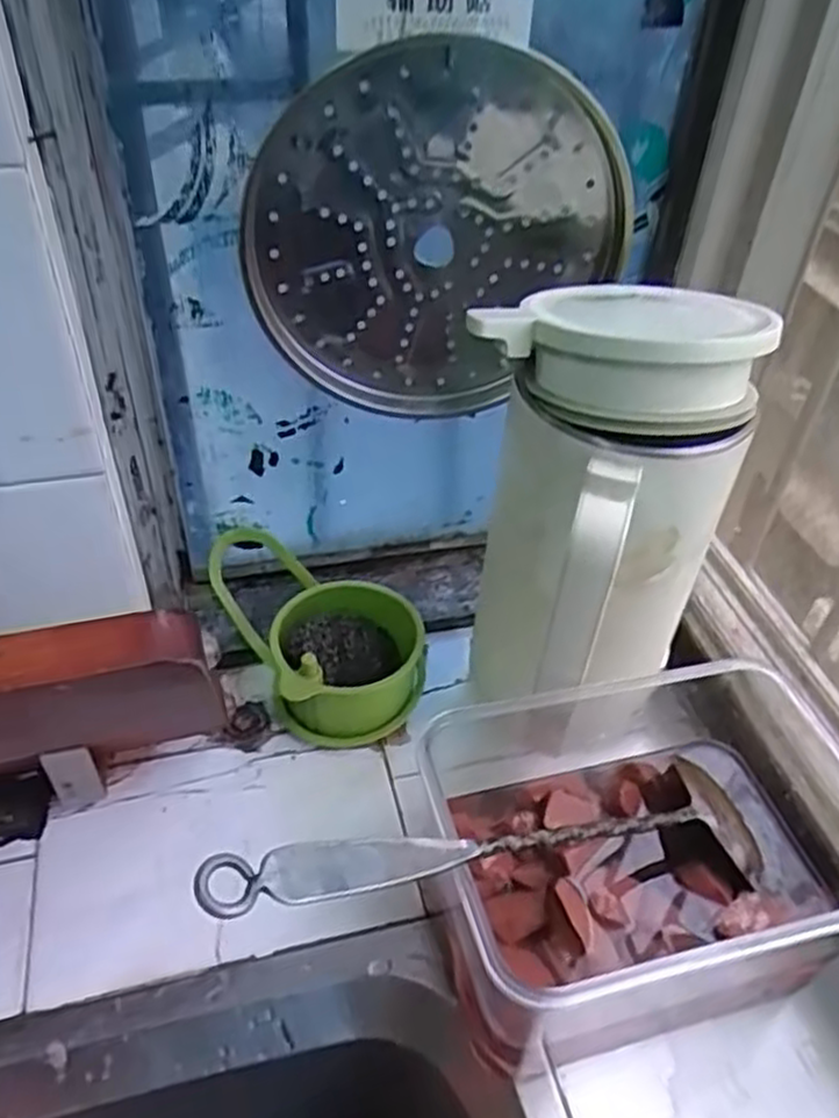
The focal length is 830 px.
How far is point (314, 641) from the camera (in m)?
0.554
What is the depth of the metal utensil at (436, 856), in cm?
39.3
